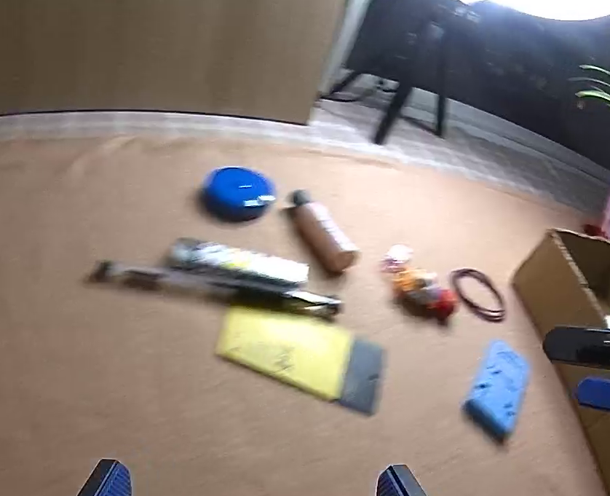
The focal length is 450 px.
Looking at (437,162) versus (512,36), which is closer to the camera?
(437,162)

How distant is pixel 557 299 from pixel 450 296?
4.06 inches

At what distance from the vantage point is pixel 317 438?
213 mm

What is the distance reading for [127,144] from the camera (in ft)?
1.14

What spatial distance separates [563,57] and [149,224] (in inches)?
29.05

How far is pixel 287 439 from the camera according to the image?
0.21 m

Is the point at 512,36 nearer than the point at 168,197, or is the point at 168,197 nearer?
the point at 168,197

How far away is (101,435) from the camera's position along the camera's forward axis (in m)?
0.18

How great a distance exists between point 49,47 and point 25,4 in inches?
2.05

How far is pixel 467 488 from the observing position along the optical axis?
0.22m

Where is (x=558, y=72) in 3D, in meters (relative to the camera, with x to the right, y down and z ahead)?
(0.448, -0.334, 0.665)

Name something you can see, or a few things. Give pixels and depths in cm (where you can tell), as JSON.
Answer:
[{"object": "blue lid", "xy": [239, 194], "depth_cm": 31.8}, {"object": "yellow scraper", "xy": [296, 358], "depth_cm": 24.4}, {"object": "small bottle", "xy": [322, 231], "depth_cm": 31.0}, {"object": "small colourful toy", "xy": [420, 286], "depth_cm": 30.2}, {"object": "light blue plastic stand", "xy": [498, 387], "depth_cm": 27.2}, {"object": "open cardboard box", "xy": [579, 274]}]

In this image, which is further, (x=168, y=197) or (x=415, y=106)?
(x=415, y=106)

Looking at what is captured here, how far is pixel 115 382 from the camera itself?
0.20 metres

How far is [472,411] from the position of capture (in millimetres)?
256

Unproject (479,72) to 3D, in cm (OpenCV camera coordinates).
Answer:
(27.8, -29.1, 64.5)

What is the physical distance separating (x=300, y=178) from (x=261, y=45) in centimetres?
14.5

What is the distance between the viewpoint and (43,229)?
257 millimetres
